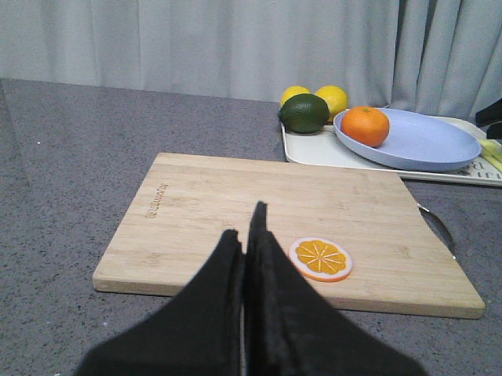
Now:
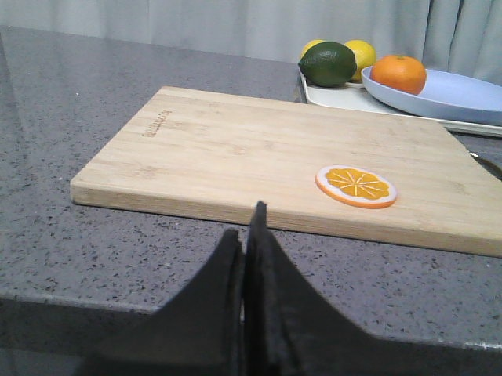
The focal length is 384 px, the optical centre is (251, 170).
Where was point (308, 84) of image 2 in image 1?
[288, 133]
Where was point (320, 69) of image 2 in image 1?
[297, 120]
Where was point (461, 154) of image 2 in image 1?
[412, 212]
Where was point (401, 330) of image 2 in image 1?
out of view
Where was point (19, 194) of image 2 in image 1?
[51, 285]
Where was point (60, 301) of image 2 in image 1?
out of view
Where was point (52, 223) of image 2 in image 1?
[81, 312]
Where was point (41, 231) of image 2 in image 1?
[74, 321]
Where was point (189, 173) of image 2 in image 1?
[186, 256]
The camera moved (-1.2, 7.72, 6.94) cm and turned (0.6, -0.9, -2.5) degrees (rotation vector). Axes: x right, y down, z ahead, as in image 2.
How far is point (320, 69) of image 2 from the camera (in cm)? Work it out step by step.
Same point in image 1: (297, 120)
Lens distortion: small
With the camera's turn undone = (297, 120) rotated by (-0.6, 0.9, 2.5) degrees = (305, 126)
Shift in y = 126 − 69 = 57 px
Pixels from centre = 126 − 170 = -44 px
Depth = (focal length × move down − pixels from centre × move ahead) / shift = (384 × 7.72 − (-44) × 6.94) / 57 = (2964.48 − (-305.36)) / 57 = 3269.84 / 57 = 57.4 cm
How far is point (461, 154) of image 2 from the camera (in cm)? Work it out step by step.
Same point in image 1: (412, 212)
Lens distortion: small
With the camera's turn undone = (412, 212) rotated by (-0.6, 0.9, 2.5) degrees = (417, 224)
Shift in y = 224 − 154 = 70 px
Pixels from centre = 224 − 170 = 54 px
Depth = (focal length × move down − pixels from centre × move ahead) / shift = (384 × 7.72 − 54 × 6.94) / 70 = (2964.48 − 374.76) / 70 = 2589.72 / 70 = 37.0 cm
